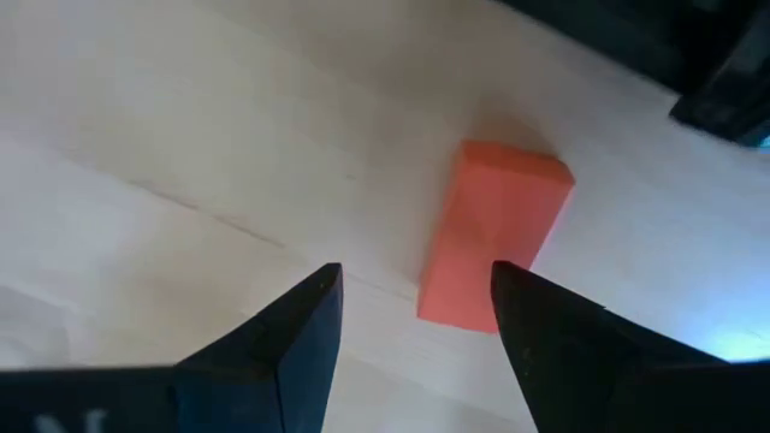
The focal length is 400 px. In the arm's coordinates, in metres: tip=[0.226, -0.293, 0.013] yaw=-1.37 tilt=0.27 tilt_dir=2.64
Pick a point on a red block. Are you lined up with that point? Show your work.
Red block: pixel (492, 235)
Spot straight below the gripper: (424, 249)
Offset right in the picture: about 0.018 m
Offset up in the picture: about 0.013 m
Picture right, in the arm's axes = (cos(yaw), sin(yaw)) = (cos(-1.37), sin(-1.37)) = (0.199, -0.980)
Picture up, in the arm's axes = (-sin(yaw), cos(yaw)) = (0.980, 0.199)
Move = offset right * picture right + offset up * picture up = 0.018 * (0.199, -0.980) + 0.013 * (0.980, 0.199) = (0.016, -0.015) m
New position = tip + move = (0.226, -0.293) + (0.016, -0.015) = (0.242, -0.308) m
Length of the move = sqrt(0.016^2 + (-0.015)^2) = 0.022 m
Lined up (within 0.02 m)? 0.022 >= 0.02, so no
